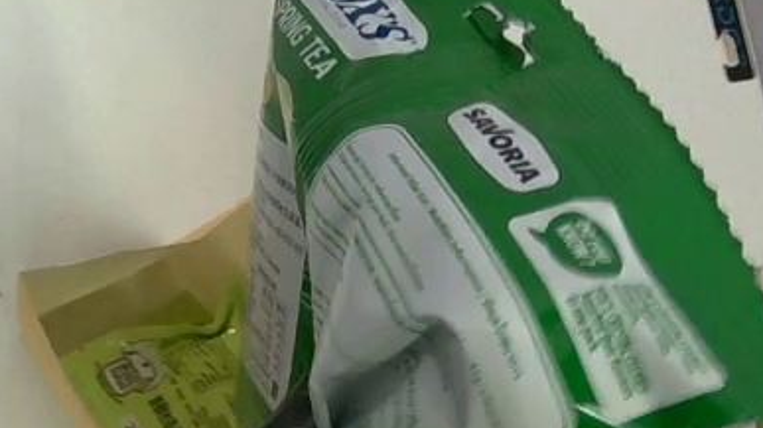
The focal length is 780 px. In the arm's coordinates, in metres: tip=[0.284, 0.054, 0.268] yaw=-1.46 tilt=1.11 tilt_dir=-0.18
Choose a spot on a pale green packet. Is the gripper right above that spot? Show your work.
Pale green packet: pixel (156, 383)
Spot straight below the gripper: (347, 384)
Error right in the image ≈ 0.015 m (as if seen from straight overhead; perspective puts the point's pixel left of the landing spot)
Error up in the image ≈ 0.006 m
Image right, in the arm's axes = (cos(yaw), sin(yaw)) = (cos(-1.46), sin(-1.46)) = (0.111, -0.994)
Image up, in the arm's axes = (-sin(yaw), cos(yaw)) = (0.994, 0.111)
Move = error right * image right + error up * image up = 0.015 * (0.111, -0.994) + 0.006 * (0.994, 0.111) = (0.008, -0.014) m
New position = tip + move = (0.284, 0.054) + (0.008, -0.014) = (0.292, 0.040) m
Length of the move = sqrt(0.008^2 + (-0.014)^2) = 0.016 m
Lined up (within 0.02 m)? 0.016 < 0.02, so yes
